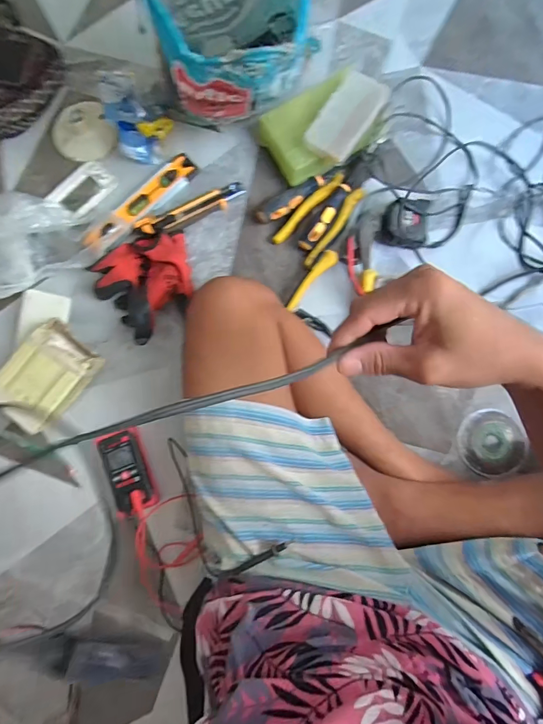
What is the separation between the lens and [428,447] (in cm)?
55.4

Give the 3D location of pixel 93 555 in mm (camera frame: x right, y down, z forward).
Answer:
(-266, 289, 571)

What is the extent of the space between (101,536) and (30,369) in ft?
0.878

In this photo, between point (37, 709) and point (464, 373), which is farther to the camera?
point (37, 709)

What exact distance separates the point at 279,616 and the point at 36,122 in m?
0.815

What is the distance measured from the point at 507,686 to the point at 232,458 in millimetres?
337

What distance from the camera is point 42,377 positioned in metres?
0.539

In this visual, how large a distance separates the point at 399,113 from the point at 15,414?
713mm

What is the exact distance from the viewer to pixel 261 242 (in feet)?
1.979

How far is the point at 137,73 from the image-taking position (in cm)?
65.7

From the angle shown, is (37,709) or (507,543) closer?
(507,543)

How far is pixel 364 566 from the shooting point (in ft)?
1.300

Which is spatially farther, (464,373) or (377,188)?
(377,188)

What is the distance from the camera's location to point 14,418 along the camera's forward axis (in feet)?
1.772

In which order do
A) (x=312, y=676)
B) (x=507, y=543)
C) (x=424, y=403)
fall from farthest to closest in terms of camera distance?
(x=424, y=403), (x=507, y=543), (x=312, y=676)

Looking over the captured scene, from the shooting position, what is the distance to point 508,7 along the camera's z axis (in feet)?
2.015

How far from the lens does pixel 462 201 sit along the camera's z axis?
1.921ft

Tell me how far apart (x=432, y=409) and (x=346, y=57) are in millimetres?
589

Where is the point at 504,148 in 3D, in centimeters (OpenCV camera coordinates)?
(35.5, -32.5, 58.2)

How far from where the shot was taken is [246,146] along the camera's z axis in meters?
0.627

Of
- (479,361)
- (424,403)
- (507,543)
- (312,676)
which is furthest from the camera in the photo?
(424,403)

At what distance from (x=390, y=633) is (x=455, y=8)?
0.894m

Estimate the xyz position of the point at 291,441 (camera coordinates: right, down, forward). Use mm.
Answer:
(23, 91, 439)
